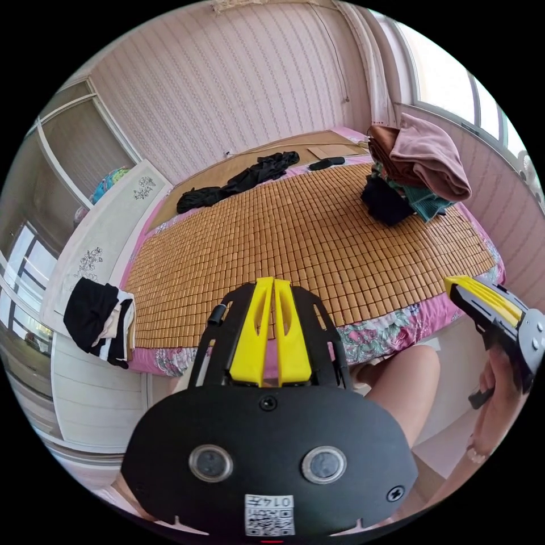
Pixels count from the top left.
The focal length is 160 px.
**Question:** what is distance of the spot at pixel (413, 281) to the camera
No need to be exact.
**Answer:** About 40 cm

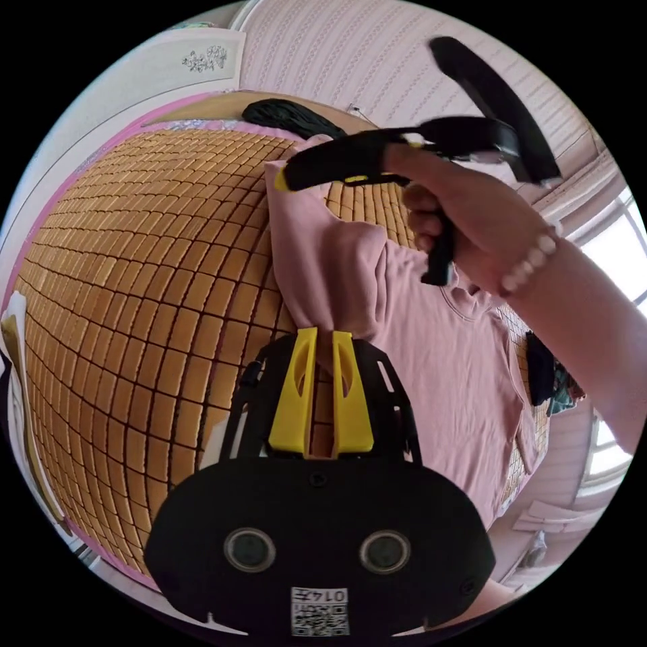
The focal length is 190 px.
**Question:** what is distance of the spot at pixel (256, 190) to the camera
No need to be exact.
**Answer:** About 25 cm

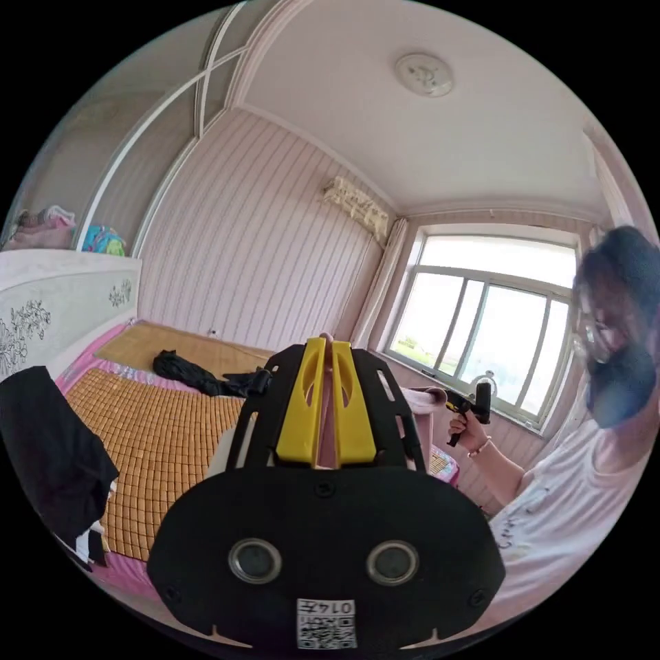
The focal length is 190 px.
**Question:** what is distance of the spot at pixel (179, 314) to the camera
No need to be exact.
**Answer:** About 171 cm

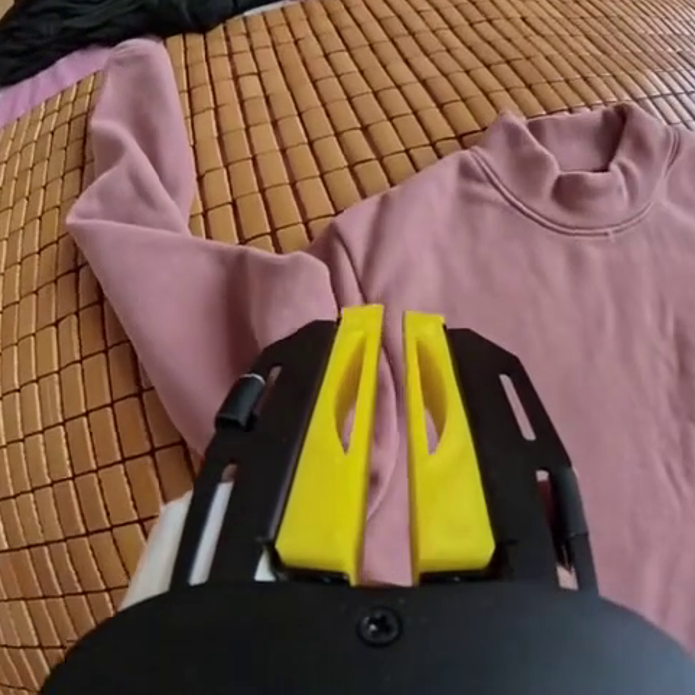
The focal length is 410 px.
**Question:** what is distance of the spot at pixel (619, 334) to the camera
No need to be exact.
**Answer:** About 25 cm

